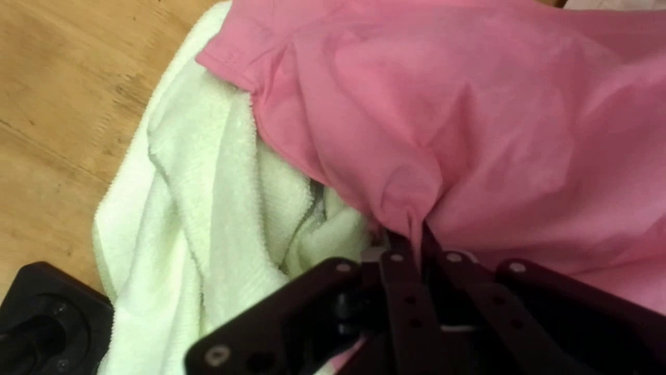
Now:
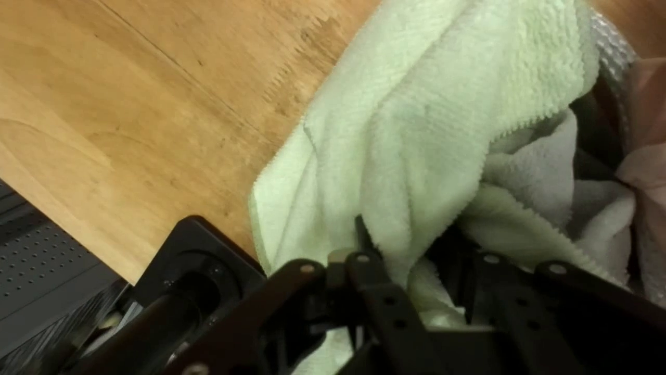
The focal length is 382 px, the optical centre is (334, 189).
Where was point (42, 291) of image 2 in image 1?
out of view
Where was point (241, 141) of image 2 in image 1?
[76, 184]
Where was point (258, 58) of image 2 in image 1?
[83, 111]
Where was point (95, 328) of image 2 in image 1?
out of view
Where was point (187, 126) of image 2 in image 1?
[24, 180]
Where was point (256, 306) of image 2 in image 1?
on the gripper
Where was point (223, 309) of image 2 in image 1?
[71, 347]
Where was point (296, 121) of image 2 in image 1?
[122, 158]
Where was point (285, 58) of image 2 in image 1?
[105, 108]
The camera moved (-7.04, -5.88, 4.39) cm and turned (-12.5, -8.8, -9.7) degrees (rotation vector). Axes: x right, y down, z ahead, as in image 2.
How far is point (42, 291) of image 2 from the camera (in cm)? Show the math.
In image 1: out of view, so can't triangulate
Depth ~ 80.5 cm
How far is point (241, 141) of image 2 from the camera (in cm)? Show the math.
In image 1: (76, 184)
Lens distortion: small
Corrected for the turn = (76, 184) rotated by (12.5, 8.8, 9.7) degrees = (157, 66)
Parallax in x = 157 - 241 = -84 px
Pixels from centre = 157 - 334 = -177 px
Depth = (focal length * move right - pixels from centre * move ahead) / parallax = (382 * (-7.04) - (-177) * 4.39) / (-84) = (-2689.28 - (-777.03)) / (-84) = -1912.25 / (-84) = 22.8 cm
